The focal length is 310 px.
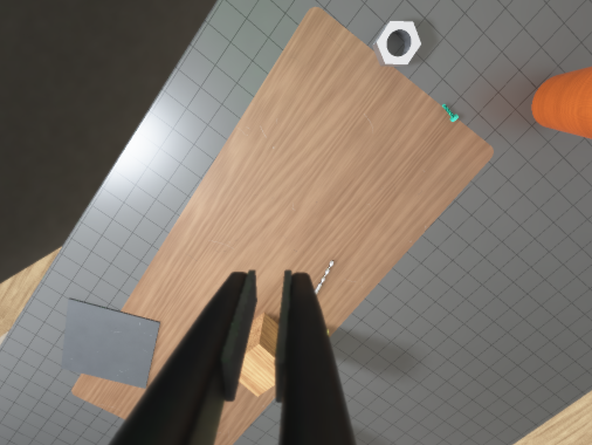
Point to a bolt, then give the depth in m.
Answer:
(451, 114), 0.273 m

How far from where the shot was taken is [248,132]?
28.7 centimetres

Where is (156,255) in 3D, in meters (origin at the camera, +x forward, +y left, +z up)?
(0.337, 0.152, -0.034)

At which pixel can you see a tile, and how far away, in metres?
(109,343), 0.380 metres

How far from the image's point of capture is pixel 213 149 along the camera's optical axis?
29.3 cm

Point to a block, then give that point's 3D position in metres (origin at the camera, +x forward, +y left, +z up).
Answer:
(260,356), at (0.323, 0.036, -0.134)

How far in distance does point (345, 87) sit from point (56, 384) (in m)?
0.500

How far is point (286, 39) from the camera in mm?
256

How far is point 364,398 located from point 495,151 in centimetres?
33.3

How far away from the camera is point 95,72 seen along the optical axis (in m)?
0.553

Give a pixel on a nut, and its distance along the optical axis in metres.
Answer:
[408,41], 0.246 metres

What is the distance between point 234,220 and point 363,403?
29.3 centimetres

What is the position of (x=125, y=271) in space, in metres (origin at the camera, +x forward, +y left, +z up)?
(0.345, 0.189, -0.052)

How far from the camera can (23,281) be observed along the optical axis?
1225 mm

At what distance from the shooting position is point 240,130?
28.6cm

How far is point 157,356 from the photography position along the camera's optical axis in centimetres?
38.9

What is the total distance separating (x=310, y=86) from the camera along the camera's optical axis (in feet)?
0.886
